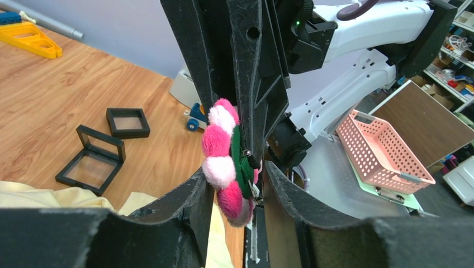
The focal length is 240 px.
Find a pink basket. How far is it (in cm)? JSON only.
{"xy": [390, 170], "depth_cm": 64.6}
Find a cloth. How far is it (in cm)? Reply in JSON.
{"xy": [20, 195], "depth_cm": 24.4}
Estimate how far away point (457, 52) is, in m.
3.962
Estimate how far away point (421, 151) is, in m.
3.077
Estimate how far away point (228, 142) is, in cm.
11.8
